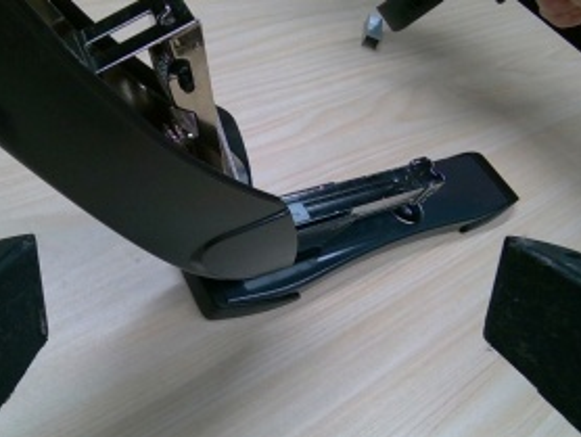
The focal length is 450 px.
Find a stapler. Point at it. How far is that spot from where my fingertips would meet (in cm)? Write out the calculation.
Where the fingertips would meet: pixel (275, 277), depth ~ 11.2 cm
Stapler: pixel (103, 116), depth ~ 8.4 cm
Forward = object depth - fingertip depth = 8.4 - 11.2 = -2.8 cm
Right of the fingertips ~ -3.4 cm
Down from the fingertips ~ -3.1 cm
Total distance = sqrt(forward**2 + right**2 + down**2) = sqrt((-2.8)**2 + (-3.4)**2 + (-3.1)**2) = 5.4 cm
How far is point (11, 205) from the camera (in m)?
0.22
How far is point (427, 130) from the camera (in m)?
0.34
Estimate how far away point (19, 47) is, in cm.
6.7
